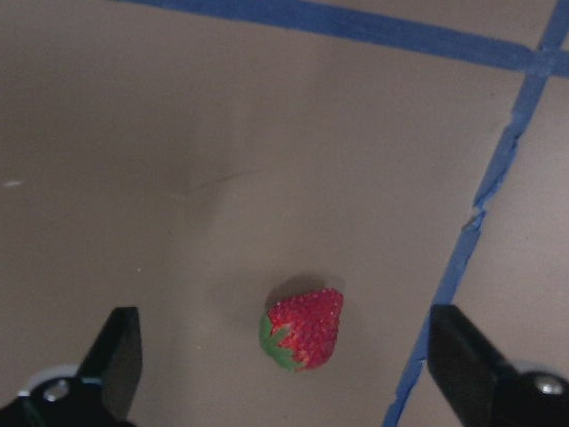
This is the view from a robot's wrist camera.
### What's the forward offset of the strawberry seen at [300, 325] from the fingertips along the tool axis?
In the pointing direction, the distance still to close between the jaws and the strawberry seen at [300, 325] is 27 millimeters.

